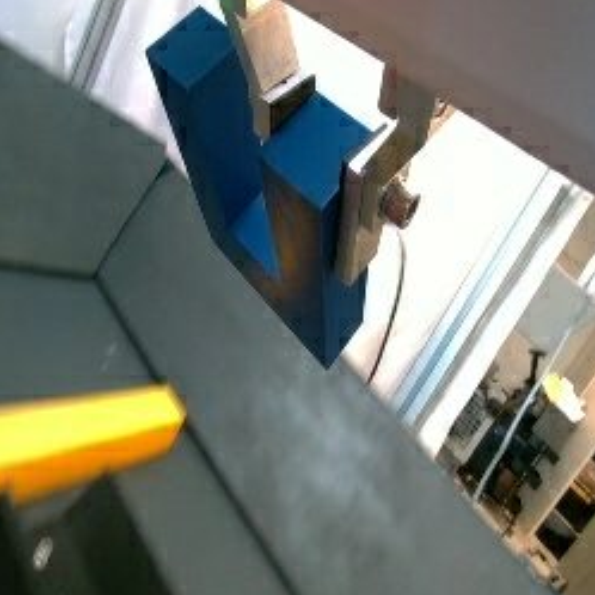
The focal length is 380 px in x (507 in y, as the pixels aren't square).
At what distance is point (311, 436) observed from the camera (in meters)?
0.461

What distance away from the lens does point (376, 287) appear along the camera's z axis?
58.6 cm

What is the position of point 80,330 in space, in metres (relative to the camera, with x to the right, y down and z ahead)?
(-0.268, 0.031, 0.454)

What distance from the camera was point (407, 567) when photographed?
1.316ft

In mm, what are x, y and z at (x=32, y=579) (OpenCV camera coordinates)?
(-149, 119, 206)

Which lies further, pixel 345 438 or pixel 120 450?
pixel 345 438

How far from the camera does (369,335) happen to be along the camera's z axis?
576 mm

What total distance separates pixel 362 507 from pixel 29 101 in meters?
0.553

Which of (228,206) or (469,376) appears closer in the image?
(228,206)

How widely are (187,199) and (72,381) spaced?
308 millimetres

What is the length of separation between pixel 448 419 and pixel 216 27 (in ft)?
1.604

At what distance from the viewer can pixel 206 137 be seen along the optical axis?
0.161 metres

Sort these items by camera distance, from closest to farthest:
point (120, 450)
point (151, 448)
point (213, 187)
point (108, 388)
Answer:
point (213, 187), point (120, 450), point (151, 448), point (108, 388)

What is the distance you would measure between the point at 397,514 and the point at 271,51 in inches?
16.16

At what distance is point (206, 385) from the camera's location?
480 millimetres

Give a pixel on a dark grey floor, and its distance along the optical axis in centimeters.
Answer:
[139, 304], 53.0 centimeters

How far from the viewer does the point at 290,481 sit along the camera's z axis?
1.420ft

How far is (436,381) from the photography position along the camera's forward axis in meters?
0.513
